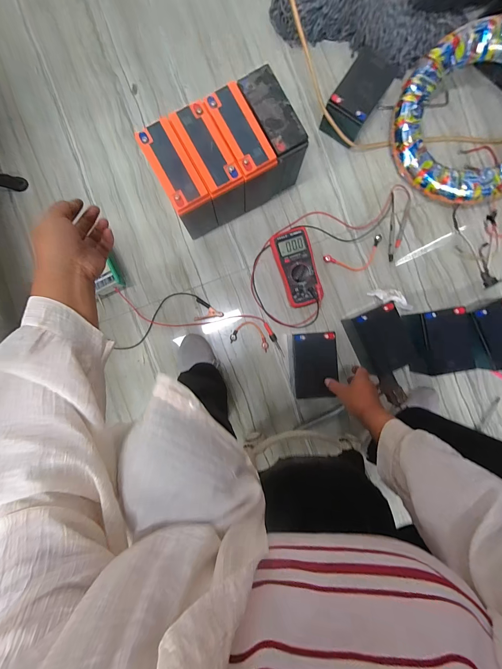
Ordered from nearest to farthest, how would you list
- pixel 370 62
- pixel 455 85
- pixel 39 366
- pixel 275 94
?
1. pixel 39 366
2. pixel 275 94
3. pixel 370 62
4. pixel 455 85

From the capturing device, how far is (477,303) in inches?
29.89

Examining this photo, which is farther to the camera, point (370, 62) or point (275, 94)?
point (370, 62)

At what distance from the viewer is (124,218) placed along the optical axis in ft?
2.572

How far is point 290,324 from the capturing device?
0.758m

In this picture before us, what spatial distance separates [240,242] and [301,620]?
2.414 ft

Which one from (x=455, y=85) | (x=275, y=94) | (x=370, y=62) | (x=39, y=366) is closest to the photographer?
(x=39, y=366)

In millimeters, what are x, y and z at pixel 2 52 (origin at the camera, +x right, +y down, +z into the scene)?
(-715, -812, 800)

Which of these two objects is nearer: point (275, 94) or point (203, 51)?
point (275, 94)

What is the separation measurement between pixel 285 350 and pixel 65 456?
585mm

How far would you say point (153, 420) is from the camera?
11.18 inches

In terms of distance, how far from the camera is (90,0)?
0.778 metres

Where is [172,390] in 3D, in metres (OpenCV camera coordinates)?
(-0.087, 0.062, 0.306)

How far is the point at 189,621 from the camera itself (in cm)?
16.0

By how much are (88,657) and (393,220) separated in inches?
36.07

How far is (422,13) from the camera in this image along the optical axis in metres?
0.709

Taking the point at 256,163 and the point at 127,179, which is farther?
the point at 127,179

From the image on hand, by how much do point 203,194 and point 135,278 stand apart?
31.8 centimetres

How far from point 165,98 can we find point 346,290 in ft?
2.385

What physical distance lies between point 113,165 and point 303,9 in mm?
645

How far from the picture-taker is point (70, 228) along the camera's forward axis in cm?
34.9

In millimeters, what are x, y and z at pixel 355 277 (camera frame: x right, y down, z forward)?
(289, -158, 768)

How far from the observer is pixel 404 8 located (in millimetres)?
695
